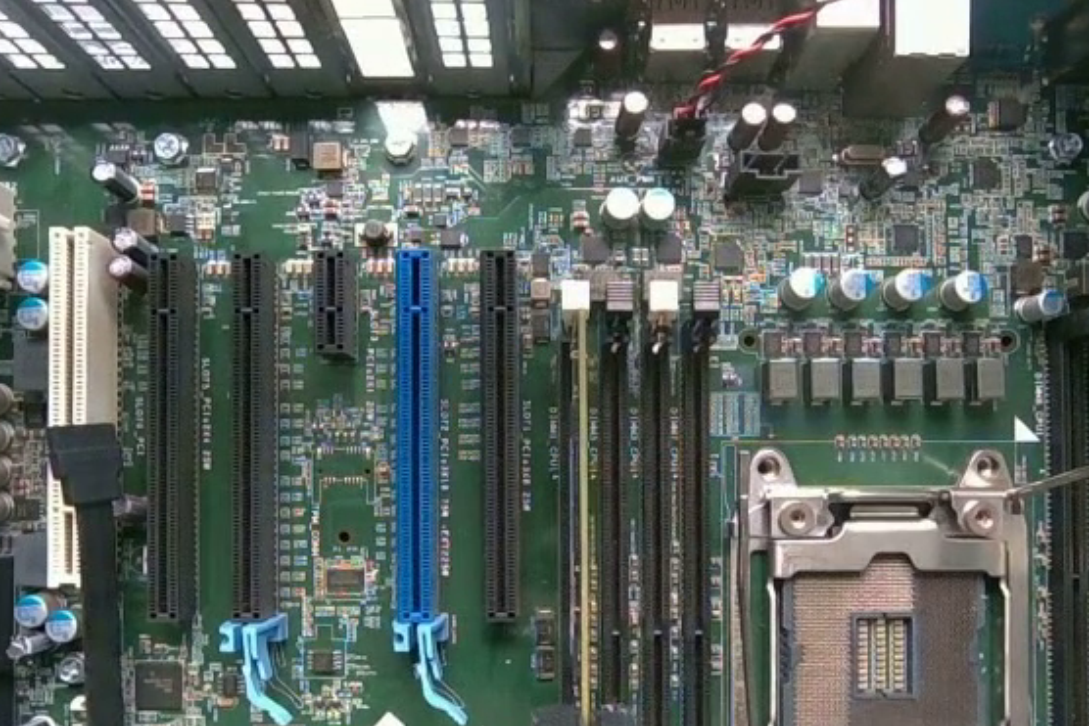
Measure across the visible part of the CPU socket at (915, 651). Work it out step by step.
Real size ≈ 6.7 cm
Edge pixels: (771, 657), (1031, 647)
Apparent size = √((1031 - 771)² + (657 - 647)²) = 260 px
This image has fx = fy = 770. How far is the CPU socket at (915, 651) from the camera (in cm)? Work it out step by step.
Depth = focal length × real size / apparent size = 770 × 6.7 / 260 = 19.8 cm
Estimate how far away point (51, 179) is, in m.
0.196
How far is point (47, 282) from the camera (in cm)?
18.8
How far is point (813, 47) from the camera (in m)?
0.179
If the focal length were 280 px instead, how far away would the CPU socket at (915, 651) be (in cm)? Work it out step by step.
Depth = focal length × real size / apparent size = 280 × 6.7 / 260 = 7.2 cm
